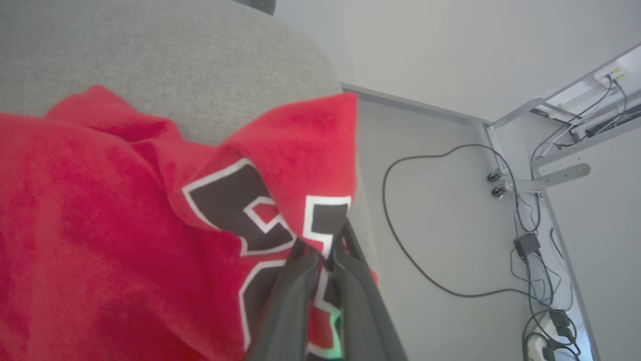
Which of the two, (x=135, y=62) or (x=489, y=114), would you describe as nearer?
(x=135, y=62)

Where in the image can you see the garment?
(125, 226)

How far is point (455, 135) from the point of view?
893mm

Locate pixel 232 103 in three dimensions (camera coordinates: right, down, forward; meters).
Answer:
(-0.076, -0.067, 0.215)

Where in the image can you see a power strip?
(536, 344)

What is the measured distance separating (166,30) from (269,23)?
0.115 metres

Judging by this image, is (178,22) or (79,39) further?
(178,22)

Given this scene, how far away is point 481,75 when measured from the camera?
2.323 ft

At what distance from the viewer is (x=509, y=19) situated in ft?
1.796

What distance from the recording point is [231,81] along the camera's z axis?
226 mm

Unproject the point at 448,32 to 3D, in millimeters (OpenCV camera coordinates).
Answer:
(300, -342, 562)

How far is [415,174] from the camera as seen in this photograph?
29.89 inches

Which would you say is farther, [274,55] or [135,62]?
[274,55]

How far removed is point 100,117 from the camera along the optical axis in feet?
0.502

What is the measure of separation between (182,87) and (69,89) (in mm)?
72

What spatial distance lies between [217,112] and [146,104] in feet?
0.162

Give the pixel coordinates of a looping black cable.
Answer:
[391, 226]

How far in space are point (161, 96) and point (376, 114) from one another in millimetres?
694

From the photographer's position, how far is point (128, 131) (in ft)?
0.515

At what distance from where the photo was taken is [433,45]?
589mm
